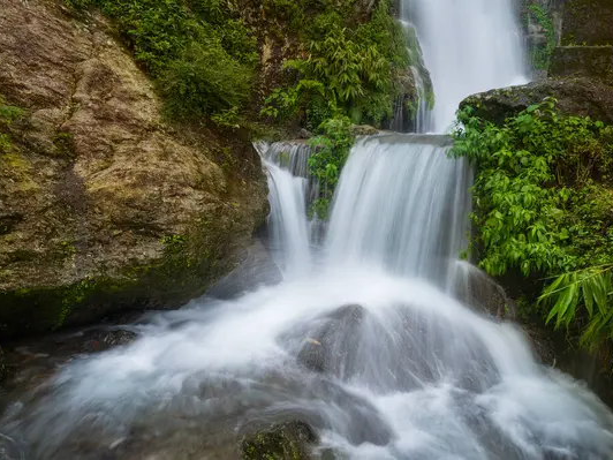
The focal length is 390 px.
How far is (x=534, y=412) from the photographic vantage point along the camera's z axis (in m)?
3.78

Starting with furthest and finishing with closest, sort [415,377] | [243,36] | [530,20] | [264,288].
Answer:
1. [530,20]
2. [243,36]
3. [264,288]
4. [415,377]

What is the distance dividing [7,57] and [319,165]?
4.53m

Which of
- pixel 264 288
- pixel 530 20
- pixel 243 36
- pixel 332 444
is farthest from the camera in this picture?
pixel 530 20

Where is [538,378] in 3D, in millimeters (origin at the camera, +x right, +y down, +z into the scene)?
(2583, 1652, 4251)

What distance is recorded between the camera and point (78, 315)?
4359mm

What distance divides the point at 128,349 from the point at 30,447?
52.4 inches

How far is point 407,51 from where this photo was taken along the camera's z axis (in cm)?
1114

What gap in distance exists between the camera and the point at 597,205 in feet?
13.8

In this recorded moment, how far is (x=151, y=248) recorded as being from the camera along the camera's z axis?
4359 mm

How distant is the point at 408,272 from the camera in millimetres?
5956

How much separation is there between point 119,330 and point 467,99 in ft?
18.2

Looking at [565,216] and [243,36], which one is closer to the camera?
[565,216]

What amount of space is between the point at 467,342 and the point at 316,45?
7.51 m

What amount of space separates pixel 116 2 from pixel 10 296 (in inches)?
191

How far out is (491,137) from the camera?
5009mm

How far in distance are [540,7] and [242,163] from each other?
14.2 meters

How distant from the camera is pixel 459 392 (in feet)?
13.2

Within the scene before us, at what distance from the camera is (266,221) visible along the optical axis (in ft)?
21.4

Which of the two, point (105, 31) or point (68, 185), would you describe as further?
point (105, 31)

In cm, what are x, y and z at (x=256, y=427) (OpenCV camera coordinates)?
(-43, 169, 335)

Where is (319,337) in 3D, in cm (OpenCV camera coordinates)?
(16, 125, 453)

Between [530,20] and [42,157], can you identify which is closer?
[42,157]
